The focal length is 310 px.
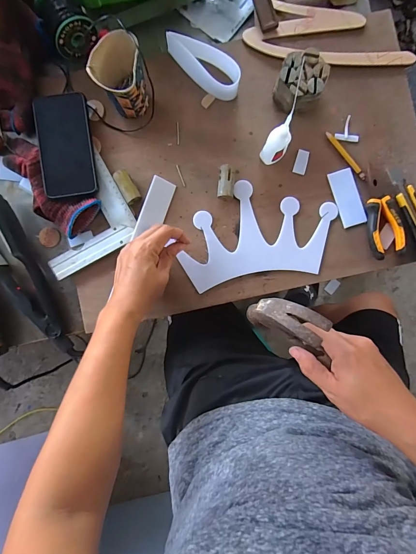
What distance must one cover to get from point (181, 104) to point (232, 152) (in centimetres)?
11.5

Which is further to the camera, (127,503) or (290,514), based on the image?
(127,503)

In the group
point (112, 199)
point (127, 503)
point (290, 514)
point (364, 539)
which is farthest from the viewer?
point (127, 503)

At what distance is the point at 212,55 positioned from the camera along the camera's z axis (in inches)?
18.14

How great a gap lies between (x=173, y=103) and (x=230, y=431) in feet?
1.676

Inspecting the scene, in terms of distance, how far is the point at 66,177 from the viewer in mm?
479

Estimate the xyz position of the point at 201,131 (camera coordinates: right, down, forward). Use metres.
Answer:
(-0.010, -0.239, 0.506)

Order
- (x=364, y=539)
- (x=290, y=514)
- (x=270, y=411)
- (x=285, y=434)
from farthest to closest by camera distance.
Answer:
(x=270, y=411), (x=285, y=434), (x=290, y=514), (x=364, y=539)

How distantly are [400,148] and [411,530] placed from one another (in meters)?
0.509

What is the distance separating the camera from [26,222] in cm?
52.8

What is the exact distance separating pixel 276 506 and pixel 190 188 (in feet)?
1.400

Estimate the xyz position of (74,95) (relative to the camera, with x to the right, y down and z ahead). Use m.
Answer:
(-0.211, -0.288, 0.488)

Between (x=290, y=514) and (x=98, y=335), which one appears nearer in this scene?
(x=290, y=514)

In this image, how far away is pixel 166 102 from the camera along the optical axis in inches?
19.85

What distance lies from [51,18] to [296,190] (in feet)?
1.503

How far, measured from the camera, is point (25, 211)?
0.526 metres

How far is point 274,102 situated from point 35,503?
608mm

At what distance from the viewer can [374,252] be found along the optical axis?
19.26 inches

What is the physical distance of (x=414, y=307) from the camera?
4.133ft

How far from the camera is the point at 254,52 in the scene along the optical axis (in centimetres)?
50.3

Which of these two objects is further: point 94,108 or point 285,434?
point 94,108

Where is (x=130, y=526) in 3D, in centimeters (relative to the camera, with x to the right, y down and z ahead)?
(-28.5, 91.5, 113.1)

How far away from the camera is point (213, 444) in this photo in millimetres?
421
